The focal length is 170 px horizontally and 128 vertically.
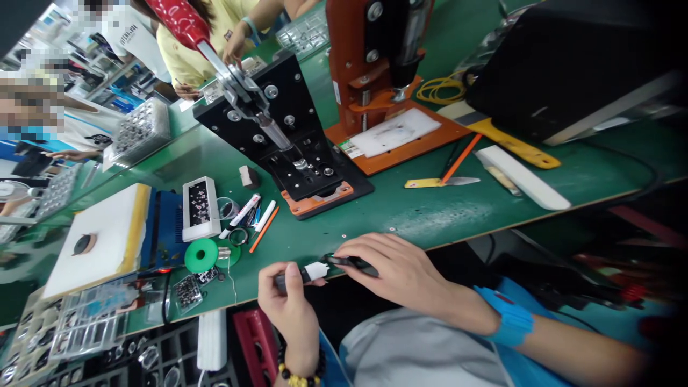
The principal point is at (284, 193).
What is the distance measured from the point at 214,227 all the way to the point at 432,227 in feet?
1.272

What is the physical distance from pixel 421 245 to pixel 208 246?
1.095ft

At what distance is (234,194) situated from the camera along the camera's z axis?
41.4 cm

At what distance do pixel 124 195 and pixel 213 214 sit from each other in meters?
0.183

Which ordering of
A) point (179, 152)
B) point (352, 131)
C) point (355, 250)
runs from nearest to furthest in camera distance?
point (355, 250) → point (352, 131) → point (179, 152)

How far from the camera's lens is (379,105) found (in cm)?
23.5

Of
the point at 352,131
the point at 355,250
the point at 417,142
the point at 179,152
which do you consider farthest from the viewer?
the point at 179,152

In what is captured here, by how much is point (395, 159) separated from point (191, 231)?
1.452 ft

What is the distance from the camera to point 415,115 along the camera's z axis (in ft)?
0.906

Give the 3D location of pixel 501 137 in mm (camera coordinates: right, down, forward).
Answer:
(310, -107, 240)

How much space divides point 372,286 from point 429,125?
325 mm

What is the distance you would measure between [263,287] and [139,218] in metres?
0.276

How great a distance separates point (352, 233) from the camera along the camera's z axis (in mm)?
274

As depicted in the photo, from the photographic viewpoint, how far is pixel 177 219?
0.384 m

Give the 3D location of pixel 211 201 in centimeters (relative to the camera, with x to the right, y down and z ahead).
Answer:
(-17.8, 2.6, 40.3)

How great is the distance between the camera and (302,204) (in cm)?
29.9

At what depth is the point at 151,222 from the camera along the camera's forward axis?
325mm

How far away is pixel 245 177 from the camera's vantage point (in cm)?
38.1

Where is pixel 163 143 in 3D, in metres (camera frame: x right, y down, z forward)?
(-0.500, -0.267, 0.686)

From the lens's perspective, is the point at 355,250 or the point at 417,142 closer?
the point at 355,250

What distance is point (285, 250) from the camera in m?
0.307

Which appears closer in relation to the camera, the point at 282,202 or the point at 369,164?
the point at 369,164

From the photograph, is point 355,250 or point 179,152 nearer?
point 355,250
